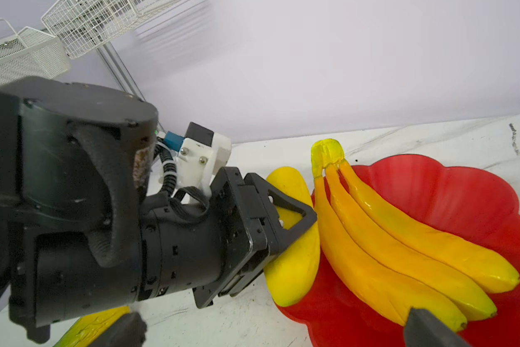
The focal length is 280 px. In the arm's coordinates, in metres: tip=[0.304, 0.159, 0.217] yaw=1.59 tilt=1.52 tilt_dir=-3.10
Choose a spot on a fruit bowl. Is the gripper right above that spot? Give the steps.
Fruit bowl: at (483, 200)
Going straight down, the gripper lands: below the image
Error right in the image ≈ 0.174 m
Error up in the image ≈ 0.174 m
Image right, in the arm's axes = (cos(yaw), sin(yaw)) = (cos(1.59), sin(1.59)) = (-0.019, 1.000)
Image up, in the arm's axes = (-sin(yaw), cos(yaw)) = (-1.000, -0.019)
Move = error right × image right + error up × image up = 0.174 × (-0.019, 1.000) + 0.174 × (-1.000, -0.019) = (-0.177, 0.171) m
Goal = tip + move = (0.304, 0.159) + (-0.177, 0.171) = (0.127, 0.330) m
Length of the move = √((-0.177)² + 0.171²) = 0.246 m
Lined up (within 0.02 m)? 0.246 ≥ 0.02, so no
